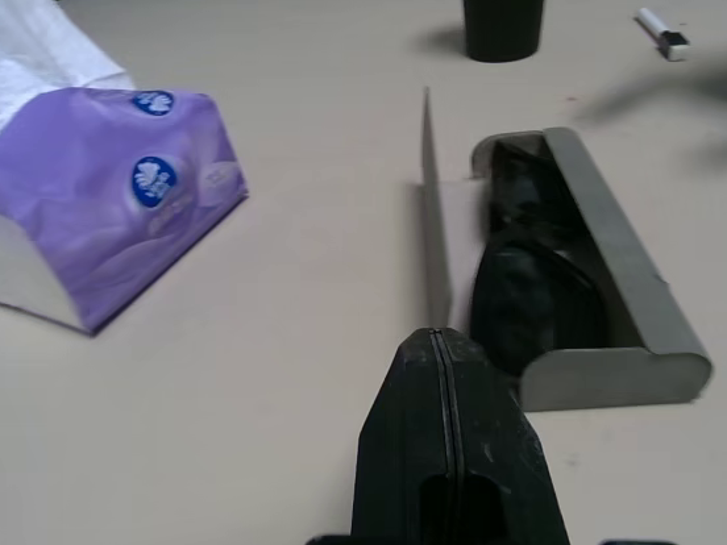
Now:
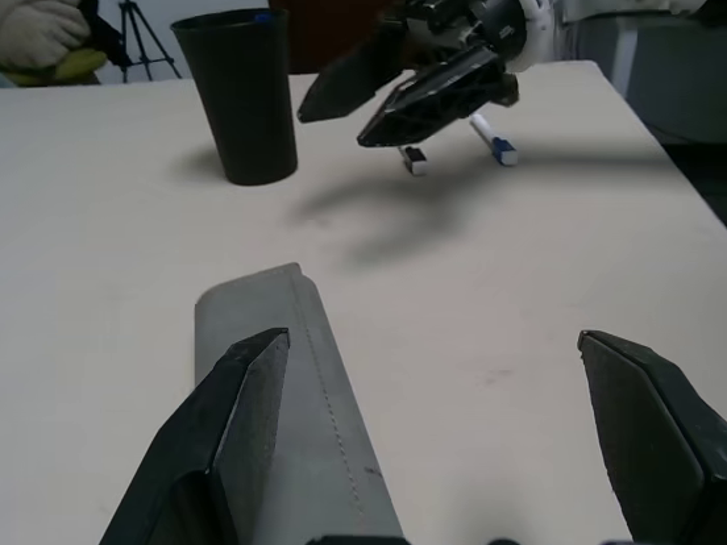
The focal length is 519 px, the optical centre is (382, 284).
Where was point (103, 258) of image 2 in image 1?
[359, 113]
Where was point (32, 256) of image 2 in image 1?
[297, 108]
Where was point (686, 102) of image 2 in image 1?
out of view
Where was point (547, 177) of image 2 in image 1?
out of view
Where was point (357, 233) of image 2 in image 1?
[608, 109]
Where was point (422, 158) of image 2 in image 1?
[683, 42]
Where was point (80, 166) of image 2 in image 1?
[326, 41]
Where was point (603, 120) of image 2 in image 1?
out of view
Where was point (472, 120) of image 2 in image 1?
out of view
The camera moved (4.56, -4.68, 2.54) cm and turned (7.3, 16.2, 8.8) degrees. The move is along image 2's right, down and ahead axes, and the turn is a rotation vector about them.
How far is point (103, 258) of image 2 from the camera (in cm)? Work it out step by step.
In image 1: (359, 113)
Lens distortion: small
With the camera's turn undone = (359, 113) rotated by (-7.3, -16.2, -8.8) degrees = (187, 193)
Disparity in x = 187 − 103 = 84 px
Pixels from centre = 187 − 382 = -195 px
Depth = (focal length × move right − pixels from centre × move ahead) ÷ disparity = (519 × 4.56 − (-195) × 2.54) ÷ 84 = (2366.64 − (-495.3)) ÷ 84 = 2861.94 ÷ 84 = 34.1 cm
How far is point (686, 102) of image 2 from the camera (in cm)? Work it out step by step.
In image 1: out of view, so can't triangulate
Estimated depth ≈ 177.0 cm
